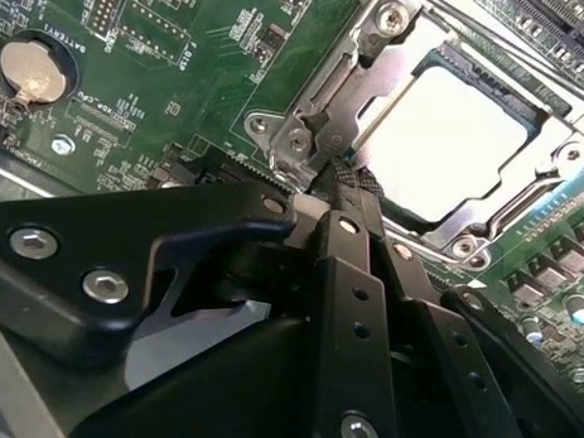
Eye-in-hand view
Operator: From this vantage point, how far off is the point at (109, 124)?
Robot: 16.7 cm
Operator: What's the 3D distance the point at (109, 124) to the cpu cover at (381, 38)?
Robot: 9.2 cm
Operator: Estimate the real-world distance between the point at (344, 384) and the point at (218, 273).
Robot: 4.5 cm
Operator: distance from camera to the cpu cover at (381, 38)?
Robot: 13.4 cm
Operator: From the camera, how far is the point at (17, 253)?
Robot: 7.0 cm
Operator: What's the z-distance of the point at (218, 273) from the camera?
Robot: 10.6 cm
